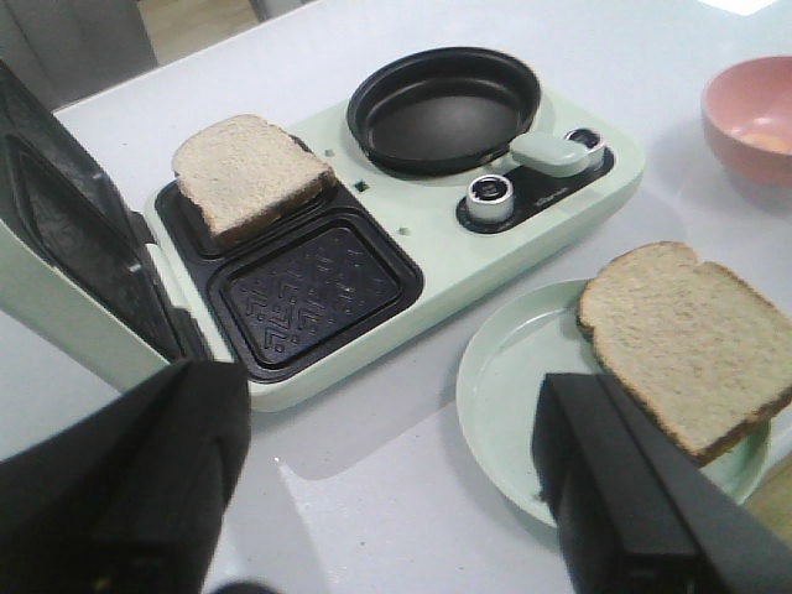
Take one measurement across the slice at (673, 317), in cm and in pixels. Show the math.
Physical span ≈ 13.4 cm
Edge pixels: (618, 258), (767, 418)
Span in the image = √((767 - 618)² + (418 - 258)²) = 219 px
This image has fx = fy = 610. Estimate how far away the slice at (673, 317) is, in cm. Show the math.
Depth = focal length · physical span / span in the image = 610 · 13.4 / 219 = 37.3 cm
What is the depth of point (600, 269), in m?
0.47
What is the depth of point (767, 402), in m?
0.36
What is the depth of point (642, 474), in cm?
8.3
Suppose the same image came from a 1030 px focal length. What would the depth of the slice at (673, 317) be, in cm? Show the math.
Depth = focal length · physical span / span in the image = 1030 · 13.4 / 219 = 63.0 cm
